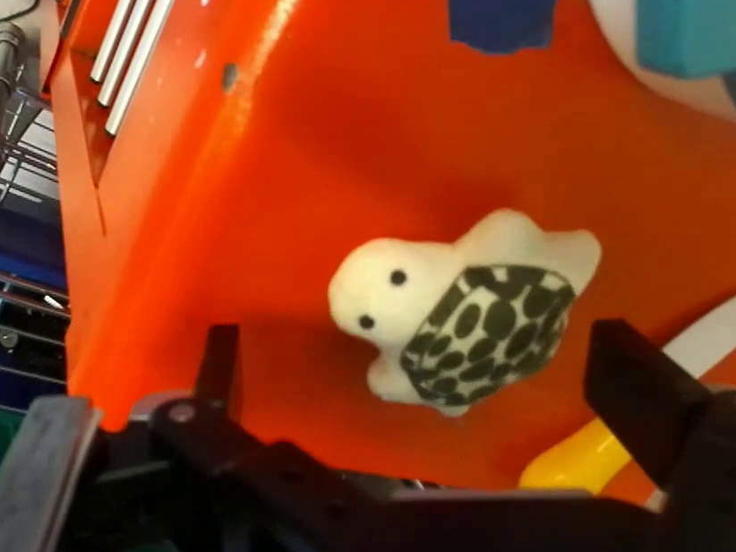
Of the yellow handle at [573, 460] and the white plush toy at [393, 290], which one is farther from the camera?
yellow handle
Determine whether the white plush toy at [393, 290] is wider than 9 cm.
no
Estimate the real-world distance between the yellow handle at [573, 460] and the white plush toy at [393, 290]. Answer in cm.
11.3
